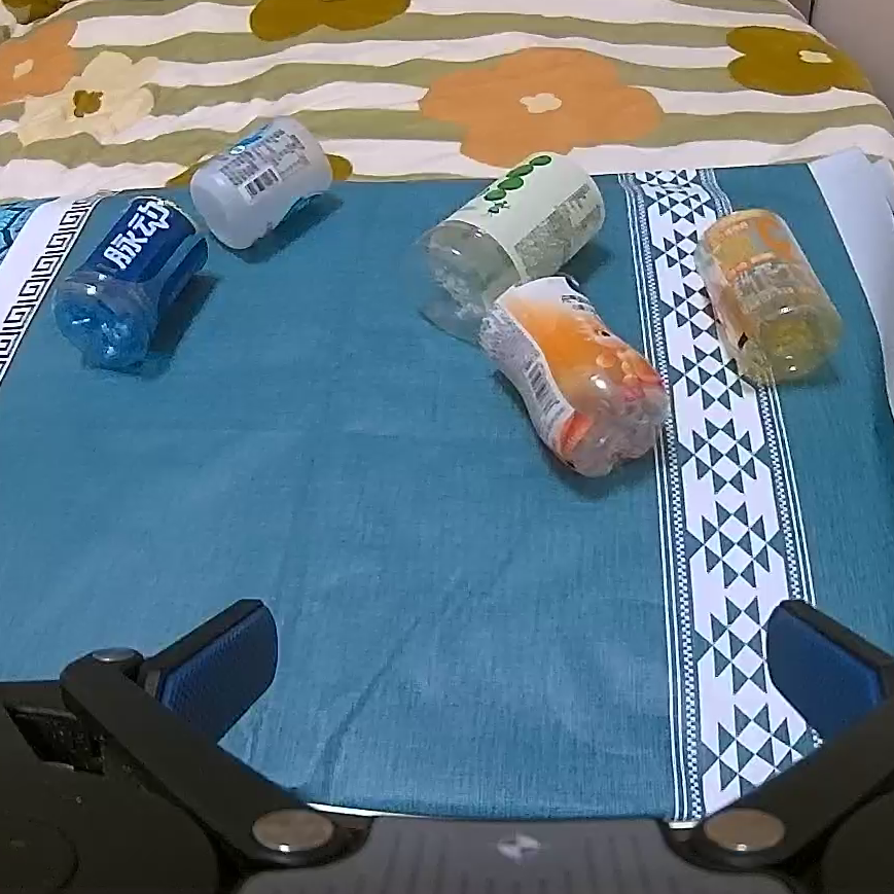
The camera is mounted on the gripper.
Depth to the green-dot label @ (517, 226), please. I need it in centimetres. Looks like 38.6 cm.
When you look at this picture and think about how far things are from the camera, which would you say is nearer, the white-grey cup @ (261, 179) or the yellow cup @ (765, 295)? That's the yellow cup.
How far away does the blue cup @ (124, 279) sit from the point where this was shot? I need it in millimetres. Close to 372 mm.
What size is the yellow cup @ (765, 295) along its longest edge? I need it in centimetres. Best guess, 9.9 cm.
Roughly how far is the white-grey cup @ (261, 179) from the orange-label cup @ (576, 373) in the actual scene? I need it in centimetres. I get 24.1 cm.
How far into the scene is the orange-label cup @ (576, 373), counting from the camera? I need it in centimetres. Its depth is about 33.0 cm.
